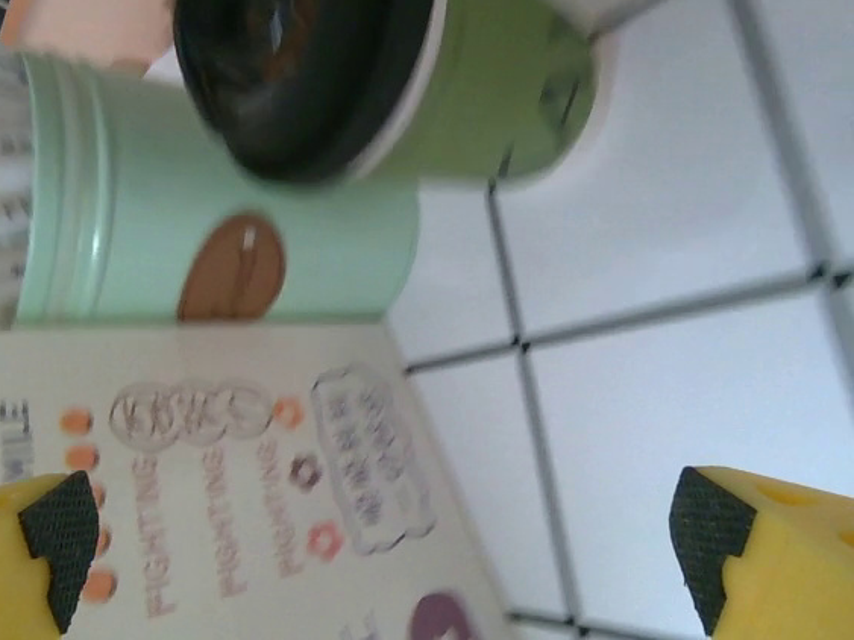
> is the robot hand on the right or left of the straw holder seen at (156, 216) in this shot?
right
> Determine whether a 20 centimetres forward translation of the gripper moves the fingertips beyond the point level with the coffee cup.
yes
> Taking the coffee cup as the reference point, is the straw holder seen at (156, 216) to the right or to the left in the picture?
left
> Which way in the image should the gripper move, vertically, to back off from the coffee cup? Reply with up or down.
down
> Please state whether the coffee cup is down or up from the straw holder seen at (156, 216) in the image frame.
up
